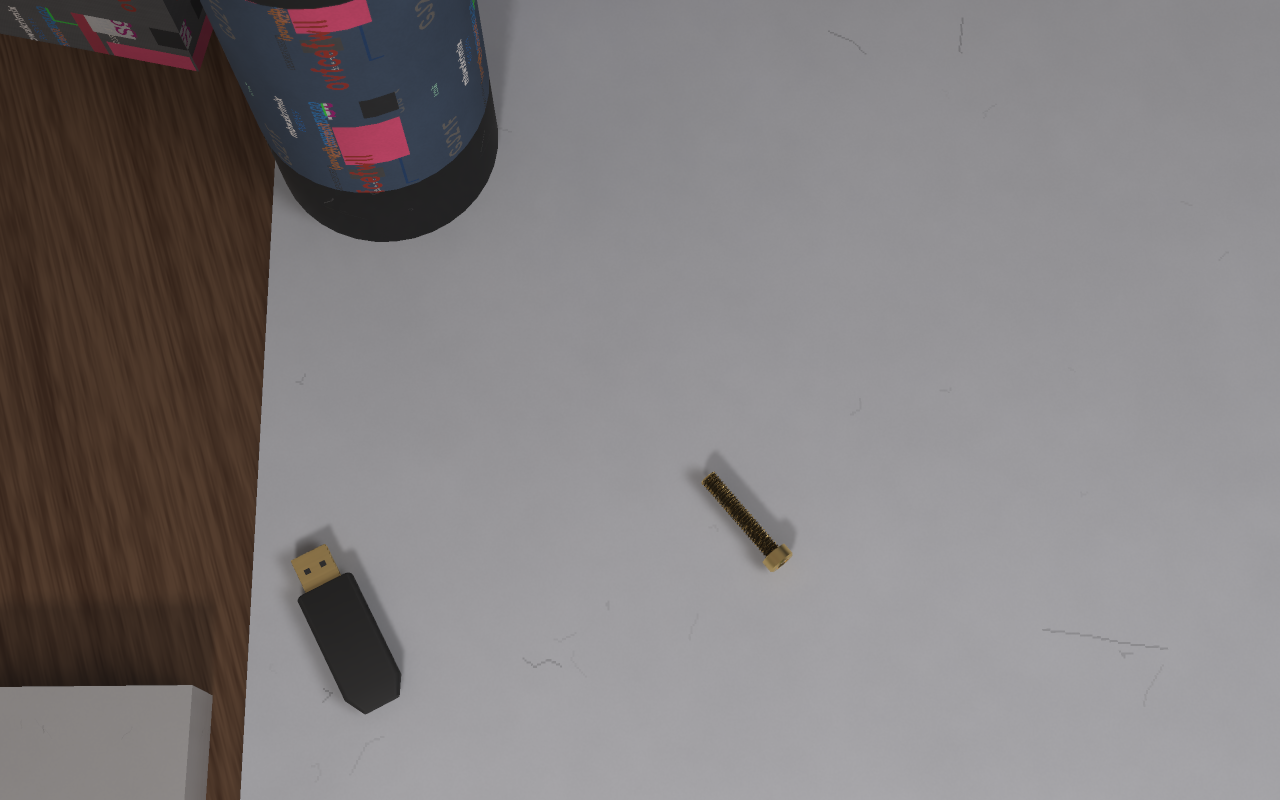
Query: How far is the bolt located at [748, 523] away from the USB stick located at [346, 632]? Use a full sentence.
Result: The actual distance between the bolt located at [748, 523] and the USB stick located at [346, 632] is close to 13.0 cm.
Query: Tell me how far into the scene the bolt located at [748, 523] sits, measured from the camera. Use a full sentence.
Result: The distance from the camera to the bolt located at [748, 523] is 51.8 cm.
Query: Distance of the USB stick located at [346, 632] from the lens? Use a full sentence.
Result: Measured from the camera, the USB stick located at [346, 632] is 50.6 cm away.
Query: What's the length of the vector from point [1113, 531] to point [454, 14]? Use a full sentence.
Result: distance from point [1113, 531] to point [454, 14] is roughly 26.3 cm
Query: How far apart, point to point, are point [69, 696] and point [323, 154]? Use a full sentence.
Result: Measured in 3D, the distance from point [69, 696] to point [323, 154] is 17.8 cm.
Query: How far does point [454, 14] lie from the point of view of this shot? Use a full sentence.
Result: In this image, the depth of point [454, 14] is roughly 45.4 cm.
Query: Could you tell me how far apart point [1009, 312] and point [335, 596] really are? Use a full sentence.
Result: Taking depth into account, point [1009, 312] and point [335, 596] are 24.0 cm apart.
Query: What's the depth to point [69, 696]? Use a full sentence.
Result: Point [69, 696] is at a depth of 48.3 cm.
